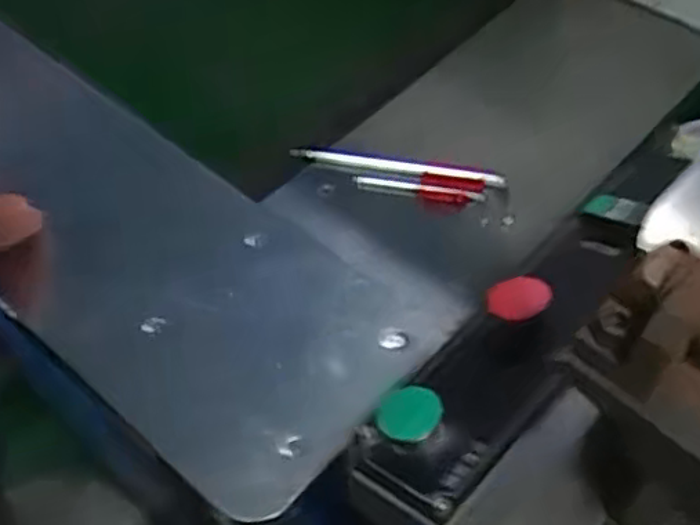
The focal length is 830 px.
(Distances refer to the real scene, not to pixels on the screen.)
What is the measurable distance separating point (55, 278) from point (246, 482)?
276 millimetres

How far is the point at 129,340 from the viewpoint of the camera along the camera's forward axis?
0.720 m

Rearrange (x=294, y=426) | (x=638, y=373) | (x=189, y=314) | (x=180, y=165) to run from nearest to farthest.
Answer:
(x=638, y=373) → (x=294, y=426) → (x=189, y=314) → (x=180, y=165)

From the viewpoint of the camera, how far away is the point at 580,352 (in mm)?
363

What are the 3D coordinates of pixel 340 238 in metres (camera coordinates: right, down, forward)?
(-0.009, -0.022, 0.769)

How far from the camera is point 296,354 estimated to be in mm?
711

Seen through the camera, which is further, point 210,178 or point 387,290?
point 210,178

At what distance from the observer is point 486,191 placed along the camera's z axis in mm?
788

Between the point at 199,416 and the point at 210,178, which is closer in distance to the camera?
the point at 199,416

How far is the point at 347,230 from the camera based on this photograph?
30.46 inches

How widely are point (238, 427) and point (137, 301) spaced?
15.7 centimetres

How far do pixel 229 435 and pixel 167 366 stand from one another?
0.285ft

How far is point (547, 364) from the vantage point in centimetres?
51.0

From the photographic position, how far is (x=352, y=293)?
0.734m

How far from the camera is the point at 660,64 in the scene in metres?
0.854

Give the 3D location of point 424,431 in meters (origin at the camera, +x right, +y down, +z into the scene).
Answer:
(0.044, 0.100, 0.492)

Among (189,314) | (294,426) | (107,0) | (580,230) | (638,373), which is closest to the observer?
(638,373)

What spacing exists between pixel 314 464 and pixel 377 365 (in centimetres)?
9.9

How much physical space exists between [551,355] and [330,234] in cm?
30.7

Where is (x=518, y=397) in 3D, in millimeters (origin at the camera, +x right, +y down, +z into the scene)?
(103, 82, 506)

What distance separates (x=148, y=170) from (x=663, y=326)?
1.950 feet

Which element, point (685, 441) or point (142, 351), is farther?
point (142, 351)

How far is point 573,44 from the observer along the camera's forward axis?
95.0 centimetres
